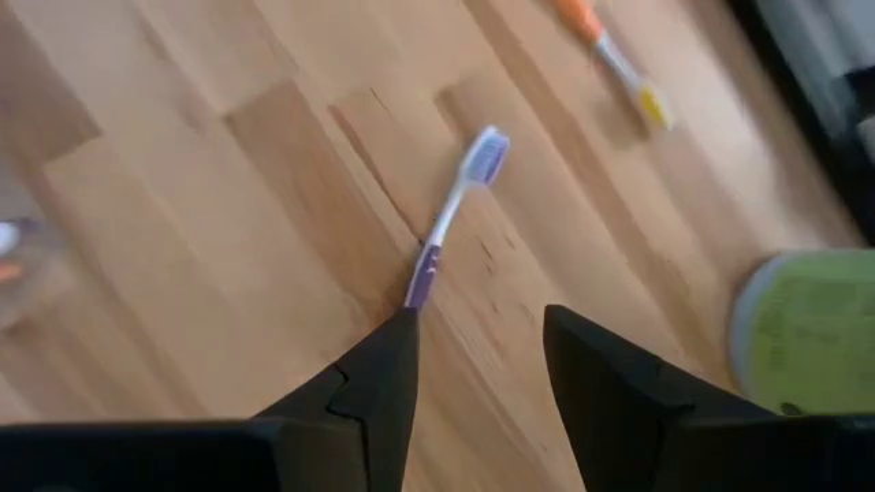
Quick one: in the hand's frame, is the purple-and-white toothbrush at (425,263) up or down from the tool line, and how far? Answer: Down: 1.1 in.
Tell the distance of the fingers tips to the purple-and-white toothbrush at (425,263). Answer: 4.3 in.
